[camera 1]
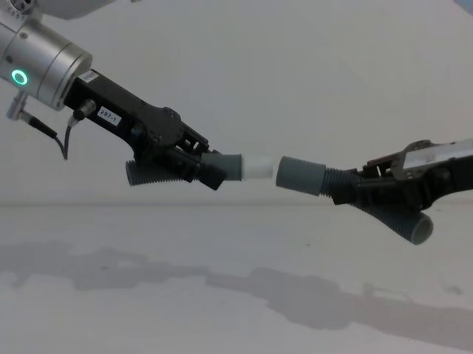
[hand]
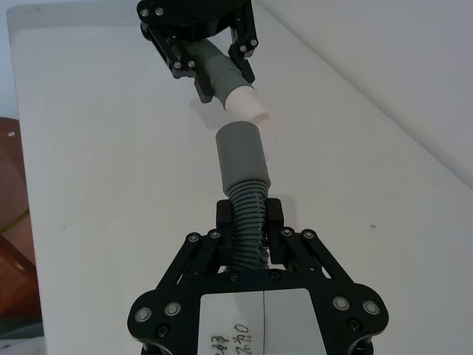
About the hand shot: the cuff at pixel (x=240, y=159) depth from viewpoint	165 millimetres.
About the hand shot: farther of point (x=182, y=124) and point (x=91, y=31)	Point (x=91, y=31).
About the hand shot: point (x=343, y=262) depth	277 millimetres.
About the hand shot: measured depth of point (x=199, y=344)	81 millimetres.
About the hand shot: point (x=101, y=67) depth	448 millimetres.
